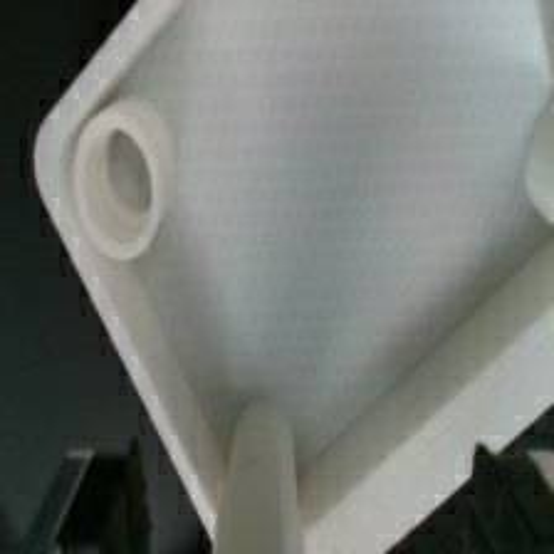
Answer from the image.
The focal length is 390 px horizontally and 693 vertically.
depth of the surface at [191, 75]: It's about 169 mm away.
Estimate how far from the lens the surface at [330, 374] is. Around 198 mm.
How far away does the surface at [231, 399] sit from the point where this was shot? Roughly 200 mm.
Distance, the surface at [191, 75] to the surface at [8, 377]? Roughly 128 mm.
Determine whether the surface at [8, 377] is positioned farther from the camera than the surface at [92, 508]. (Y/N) Y.
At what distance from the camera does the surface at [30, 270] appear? The depth is 185 mm.
